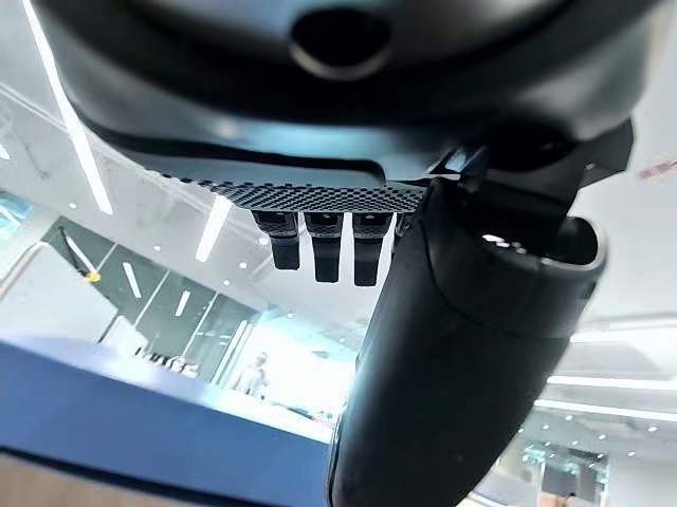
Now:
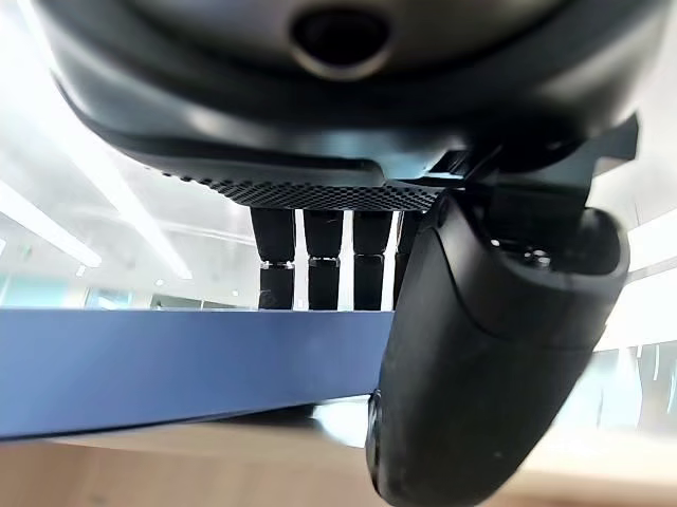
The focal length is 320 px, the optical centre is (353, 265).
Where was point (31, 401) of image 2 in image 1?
out of view
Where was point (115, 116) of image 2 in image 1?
on the gripper
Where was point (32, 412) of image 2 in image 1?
out of view
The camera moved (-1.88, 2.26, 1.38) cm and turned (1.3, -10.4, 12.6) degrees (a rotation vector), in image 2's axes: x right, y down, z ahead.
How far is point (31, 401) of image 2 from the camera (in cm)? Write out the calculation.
Same point in image 1: out of view, so can't triangulate
Depth ≈ 8.7 cm
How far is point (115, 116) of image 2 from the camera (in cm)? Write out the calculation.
Same point in image 1: it moves with the camera, so can't triangulate
Depth ≈ 5.3 cm
